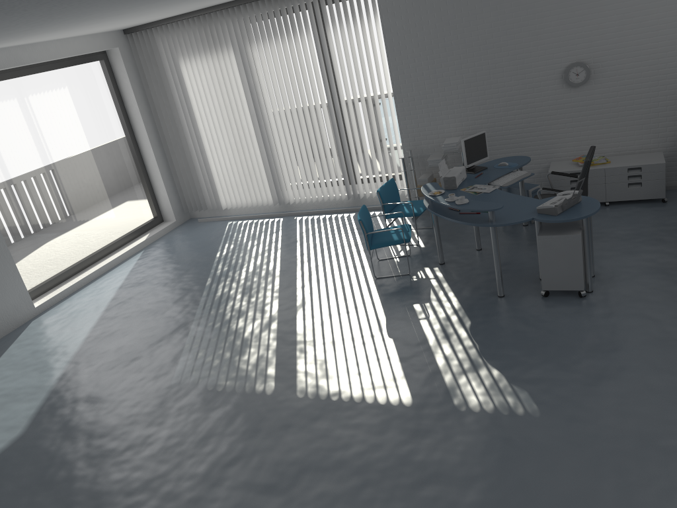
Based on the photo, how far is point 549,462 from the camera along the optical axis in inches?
139

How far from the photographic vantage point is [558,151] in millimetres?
7335

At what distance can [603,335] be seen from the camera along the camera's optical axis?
15.1ft

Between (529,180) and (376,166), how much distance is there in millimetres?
2157

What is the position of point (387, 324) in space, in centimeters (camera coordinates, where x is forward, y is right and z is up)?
(547, 45, -66)

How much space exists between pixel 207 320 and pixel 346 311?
1.59 m

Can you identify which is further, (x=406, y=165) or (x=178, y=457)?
(x=406, y=165)

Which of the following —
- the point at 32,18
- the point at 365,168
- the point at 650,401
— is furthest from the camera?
the point at 365,168

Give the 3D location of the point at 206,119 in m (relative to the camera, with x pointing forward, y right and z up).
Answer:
(9.15, -2.06, 2.10)

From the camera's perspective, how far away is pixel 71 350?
637cm

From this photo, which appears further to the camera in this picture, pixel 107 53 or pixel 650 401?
pixel 107 53

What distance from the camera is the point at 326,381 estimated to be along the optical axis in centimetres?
481

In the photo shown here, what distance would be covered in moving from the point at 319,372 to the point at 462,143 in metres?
3.11

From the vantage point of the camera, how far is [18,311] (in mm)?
7336

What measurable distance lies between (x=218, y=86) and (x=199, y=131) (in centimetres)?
79

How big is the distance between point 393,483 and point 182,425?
6.20ft

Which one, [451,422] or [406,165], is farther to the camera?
[406,165]

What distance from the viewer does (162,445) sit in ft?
14.7

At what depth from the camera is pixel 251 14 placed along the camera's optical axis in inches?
324

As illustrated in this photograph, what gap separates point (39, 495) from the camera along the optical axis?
4.25m

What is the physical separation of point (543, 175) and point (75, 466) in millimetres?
6151

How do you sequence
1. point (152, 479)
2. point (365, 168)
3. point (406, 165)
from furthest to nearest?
point (365, 168) → point (406, 165) → point (152, 479)

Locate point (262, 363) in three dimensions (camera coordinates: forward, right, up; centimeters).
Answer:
(529, -69, -99)
